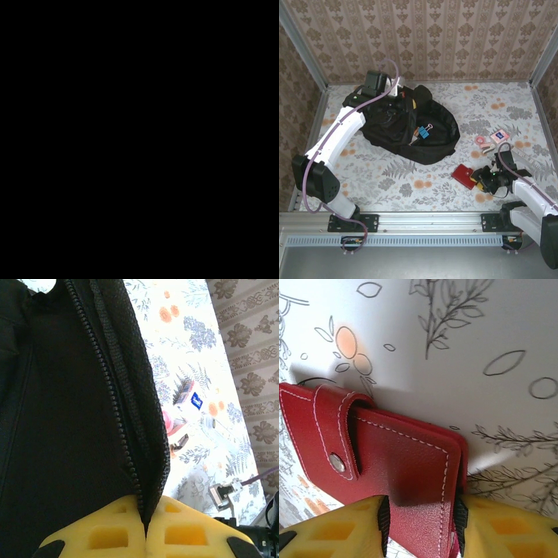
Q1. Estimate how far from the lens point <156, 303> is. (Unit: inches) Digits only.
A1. 21.0

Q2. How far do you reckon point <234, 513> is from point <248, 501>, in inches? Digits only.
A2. 3.1

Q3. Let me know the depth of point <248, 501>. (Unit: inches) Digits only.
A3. 25.7

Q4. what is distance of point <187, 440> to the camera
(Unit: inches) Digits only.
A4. 19.4

